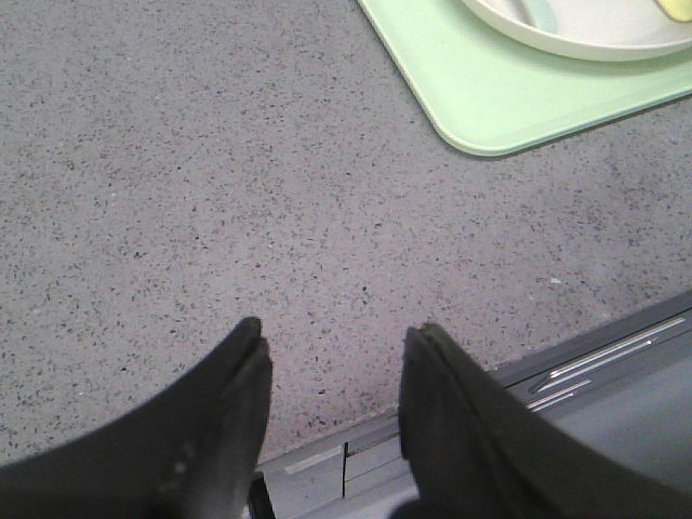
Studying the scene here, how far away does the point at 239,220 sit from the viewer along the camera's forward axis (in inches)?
12.14

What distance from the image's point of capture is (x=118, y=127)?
34.4cm

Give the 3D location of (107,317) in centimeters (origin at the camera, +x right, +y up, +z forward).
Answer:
(-12.5, -4.3, 27.8)

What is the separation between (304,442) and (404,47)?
0.273 metres

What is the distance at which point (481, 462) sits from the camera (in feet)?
0.254

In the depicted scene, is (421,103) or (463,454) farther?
(421,103)

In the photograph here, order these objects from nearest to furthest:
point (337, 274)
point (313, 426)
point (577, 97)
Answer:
point (313, 426)
point (337, 274)
point (577, 97)

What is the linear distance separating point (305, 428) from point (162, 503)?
7.87 inches

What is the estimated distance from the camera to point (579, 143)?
1.104ft

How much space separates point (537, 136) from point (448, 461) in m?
0.280

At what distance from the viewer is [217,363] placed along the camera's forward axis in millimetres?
94

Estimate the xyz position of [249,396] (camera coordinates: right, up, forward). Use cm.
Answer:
(-1.8, -2.9, 9.7)

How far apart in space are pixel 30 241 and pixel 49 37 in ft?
0.571

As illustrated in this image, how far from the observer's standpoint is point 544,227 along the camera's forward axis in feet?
1.002

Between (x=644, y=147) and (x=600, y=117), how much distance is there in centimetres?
3.3

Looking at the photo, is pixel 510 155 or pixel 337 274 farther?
pixel 510 155

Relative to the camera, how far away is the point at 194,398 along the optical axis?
0.082 meters

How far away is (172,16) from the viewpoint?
39.8cm

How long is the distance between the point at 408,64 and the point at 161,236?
19.9 cm

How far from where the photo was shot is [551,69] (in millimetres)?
366

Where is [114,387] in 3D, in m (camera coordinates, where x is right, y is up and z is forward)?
(-0.113, -0.074, 0.260)

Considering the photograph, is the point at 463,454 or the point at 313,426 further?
the point at 313,426

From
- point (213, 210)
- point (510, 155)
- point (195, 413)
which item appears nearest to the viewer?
point (195, 413)
